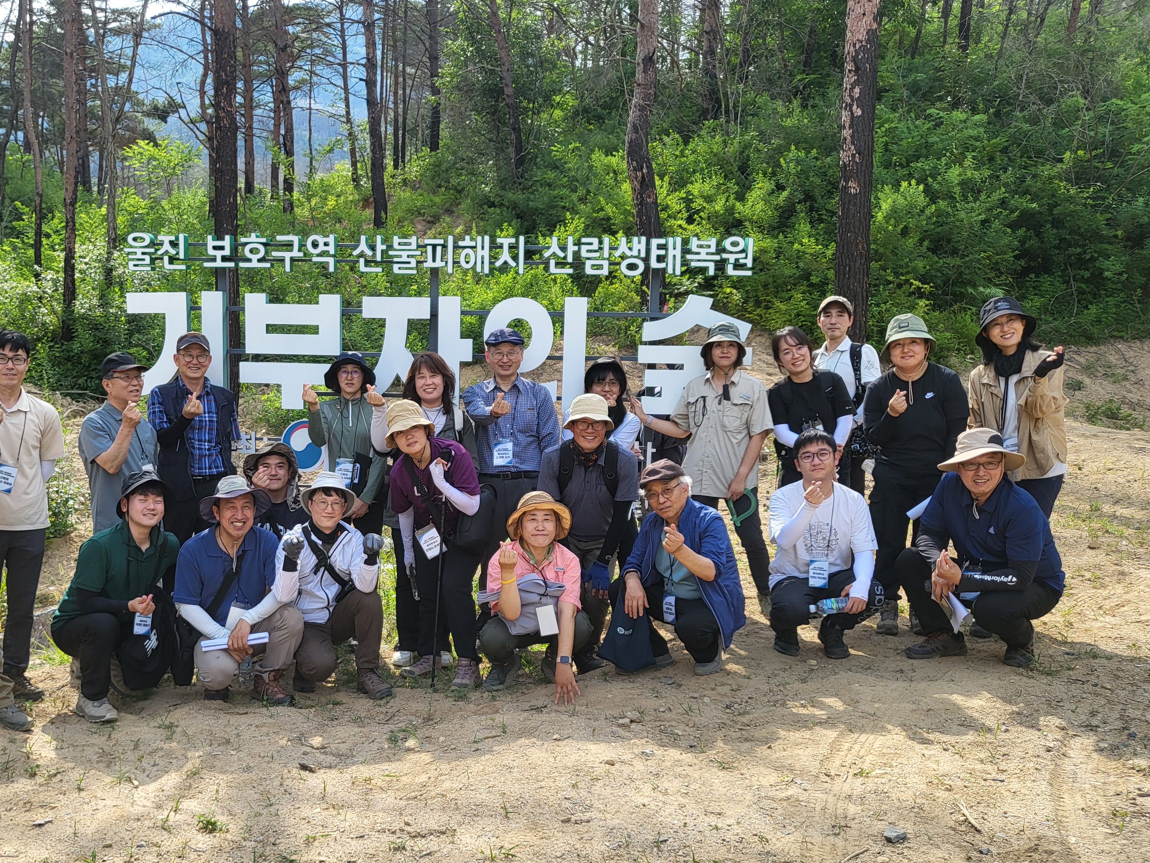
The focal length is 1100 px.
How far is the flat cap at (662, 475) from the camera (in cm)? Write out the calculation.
Endpoints: (638, 482), (684, 471)
Actual size ≈ 21.3 cm
Size in the image = √((684 − 638)² + (482 − 471)²) = 47 px
Distance from the camera = focal length × actual size ÷ size in the image = 1100 × 21.3 ÷ 47 = 498.5 cm
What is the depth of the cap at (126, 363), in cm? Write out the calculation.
Endpoints: (100, 374), (147, 366)
Actual size ≈ 23.2 cm
Size in the image = √((147 − 100)² + (374 − 366)²) = 48 px
Distance from the camera = focal length × actual size ÷ size in the image = 1100 × 23.2 ÷ 48 = 531.7 cm
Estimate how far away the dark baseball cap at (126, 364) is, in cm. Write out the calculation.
Endpoints: (100, 374), (147, 366)
Actual size ≈ 23.2 cm
Size in the image = √((147 − 100)² + (374 − 366)²) = 48 px
Distance from the camera = focal length × actual size ÷ size in the image = 1100 × 23.2 ÷ 48 = 531.7 cm
